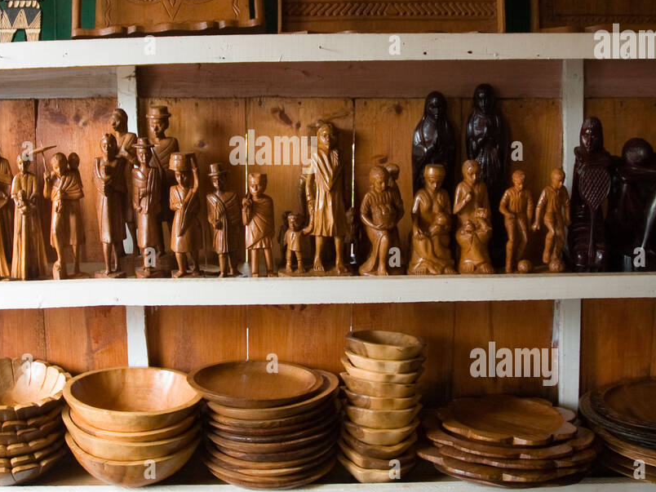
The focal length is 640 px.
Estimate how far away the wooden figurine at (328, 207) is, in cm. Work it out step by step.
Endpoints: (327, 122), (338, 274)
Physical size ≈ 35.9 cm
Apparent size = √((338 - 327)² + (274 - 122)²) = 152 px
Distance = focal length × physical size / apparent size = 640 × 35.9 / 152 = 151.2 cm
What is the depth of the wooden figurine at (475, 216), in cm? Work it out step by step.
Endpoints: (470, 159), (475, 273)
Physical size ≈ 26.7 cm
Apparent size = √((475 - 470)² + (273 - 159)²) = 114 px
Distance = focal length × physical size / apparent size = 640 × 26.7 / 114 = 149.9 cm
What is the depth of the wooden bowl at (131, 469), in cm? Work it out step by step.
Endpoints: (65, 439), (197, 446)
Physical size ≈ 29.6 cm
Apparent size = √((197 - 65)² + (446 - 439)²) = 132 px
Distance = focal length × physical size / apparent size = 640 × 29.6 / 132 = 143.5 cm
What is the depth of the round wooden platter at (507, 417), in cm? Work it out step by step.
Endpoints: (437, 414), (577, 426)
Physical size ≈ 34.3 cm
Apparent size = √((577 - 437)² + (426 - 414)²) = 141 px
Distance = focal length × physical size / apparent size = 640 × 34.3 / 141 = 155.7 cm
